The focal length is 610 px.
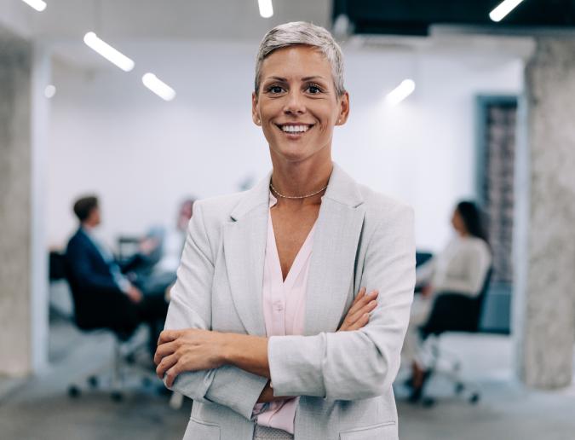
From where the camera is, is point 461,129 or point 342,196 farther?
point 461,129

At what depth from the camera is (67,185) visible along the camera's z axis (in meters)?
8.46

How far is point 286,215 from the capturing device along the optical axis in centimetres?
144

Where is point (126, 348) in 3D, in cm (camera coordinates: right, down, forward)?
(-168, 134, 641)

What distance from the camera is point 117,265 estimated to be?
5.56m

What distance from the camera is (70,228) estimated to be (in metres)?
8.45

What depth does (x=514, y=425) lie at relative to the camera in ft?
14.0

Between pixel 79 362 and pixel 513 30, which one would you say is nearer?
pixel 513 30

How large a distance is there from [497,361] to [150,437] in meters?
3.69

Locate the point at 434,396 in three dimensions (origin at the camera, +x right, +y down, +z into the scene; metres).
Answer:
(1.19, 1.42, 4.95)

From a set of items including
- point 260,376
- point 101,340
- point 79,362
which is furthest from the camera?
point 101,340

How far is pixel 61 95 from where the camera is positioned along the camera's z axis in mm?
8508

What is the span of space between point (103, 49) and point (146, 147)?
4928mm

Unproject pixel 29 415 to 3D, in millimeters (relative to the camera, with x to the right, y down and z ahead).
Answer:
(-1805, 1368, 4285)

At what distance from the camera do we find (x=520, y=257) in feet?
17.3

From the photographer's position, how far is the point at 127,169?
27.9 ft

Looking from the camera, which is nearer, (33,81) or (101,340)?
(33,81)

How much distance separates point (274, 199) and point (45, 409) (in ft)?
12.1

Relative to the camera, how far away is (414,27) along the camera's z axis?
3305 millimetres

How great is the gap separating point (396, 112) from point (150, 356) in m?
4.33

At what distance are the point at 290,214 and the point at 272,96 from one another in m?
0.28

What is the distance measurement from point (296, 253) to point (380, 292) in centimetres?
21

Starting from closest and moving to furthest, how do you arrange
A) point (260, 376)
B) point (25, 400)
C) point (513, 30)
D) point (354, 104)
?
1. point (260, 376)
2. point (513, 30)
3. point (25, 400)
4. point (354, 104)
